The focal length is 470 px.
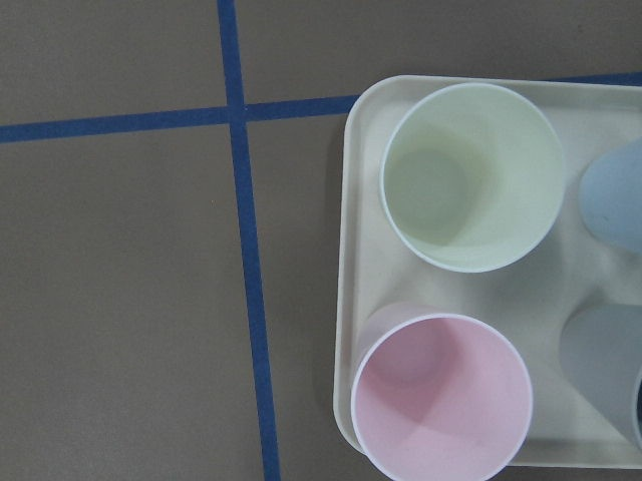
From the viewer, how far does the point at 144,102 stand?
10.53 inches

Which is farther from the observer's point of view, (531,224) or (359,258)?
(359,258)

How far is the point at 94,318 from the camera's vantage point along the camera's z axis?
0.900ft

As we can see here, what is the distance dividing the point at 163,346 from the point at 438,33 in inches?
9.57

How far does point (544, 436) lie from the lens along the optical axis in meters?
0.280

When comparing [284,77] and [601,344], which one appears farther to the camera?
[284,77]

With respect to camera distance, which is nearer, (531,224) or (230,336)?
(531,224)

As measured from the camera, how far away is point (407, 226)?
0.272m

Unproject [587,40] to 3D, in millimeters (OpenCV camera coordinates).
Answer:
(154, -118, 269)

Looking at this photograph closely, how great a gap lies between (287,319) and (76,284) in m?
0.125

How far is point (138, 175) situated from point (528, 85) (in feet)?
0.743

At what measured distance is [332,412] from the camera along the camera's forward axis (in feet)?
0.917

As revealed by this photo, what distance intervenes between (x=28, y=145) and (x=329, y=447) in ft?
0.820

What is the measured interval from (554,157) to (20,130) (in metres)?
0.281

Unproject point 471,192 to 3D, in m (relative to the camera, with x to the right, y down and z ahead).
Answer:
(0.087, -0.029, 0.271)

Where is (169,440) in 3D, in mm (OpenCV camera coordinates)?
(-91, 118, 279)

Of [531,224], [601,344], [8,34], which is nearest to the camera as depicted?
[531,224]

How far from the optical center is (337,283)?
0.275 meters

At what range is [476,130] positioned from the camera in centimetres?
23.3

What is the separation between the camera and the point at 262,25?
0.266 m

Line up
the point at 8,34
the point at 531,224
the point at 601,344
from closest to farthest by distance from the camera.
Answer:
1. the point at 531,224
2. the point at 601,344
3. the point at 8,34

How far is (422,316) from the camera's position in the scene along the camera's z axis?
7.50 inches

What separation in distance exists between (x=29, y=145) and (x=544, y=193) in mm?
274
